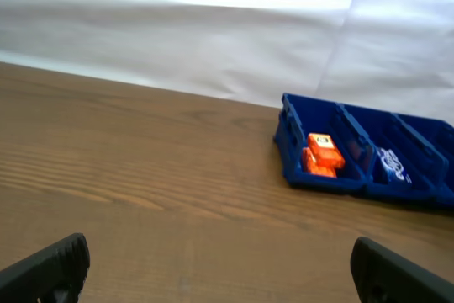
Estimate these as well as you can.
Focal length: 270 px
[request] Approach-axis distance from fingertips to the blue three-part tray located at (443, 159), please. Measure in cm. Reply in plain English.
[reply] I'd say 26.1 cm.
[request] If you want to line up with the blue three-part tray, is it a left or a right move? Reply in plain English.
[reply] Easy: right.
